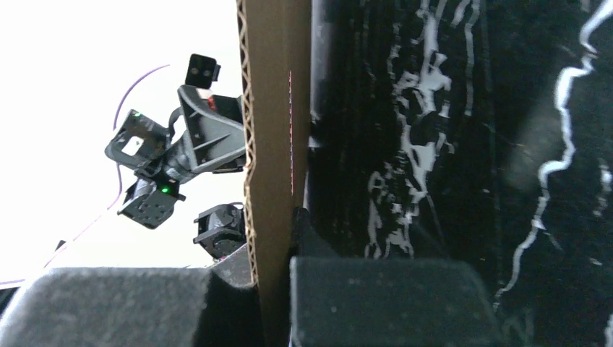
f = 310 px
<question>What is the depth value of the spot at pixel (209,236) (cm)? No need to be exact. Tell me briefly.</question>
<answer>Its depth is about 51 cm.</answer>
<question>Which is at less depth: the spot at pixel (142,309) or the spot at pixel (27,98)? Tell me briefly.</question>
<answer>The spot at pixel (142,309) sits closer.</answer>
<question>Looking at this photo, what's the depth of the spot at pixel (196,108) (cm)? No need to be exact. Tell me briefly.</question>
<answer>The camera is 34 cm from the spot at pixel (196,108).</answer>
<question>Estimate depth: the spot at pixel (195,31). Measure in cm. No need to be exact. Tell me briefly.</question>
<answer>Roughly 66 cm from the viewpoint.</answer>
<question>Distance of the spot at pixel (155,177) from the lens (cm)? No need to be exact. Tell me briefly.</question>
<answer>43 cm, roughly.</answer>
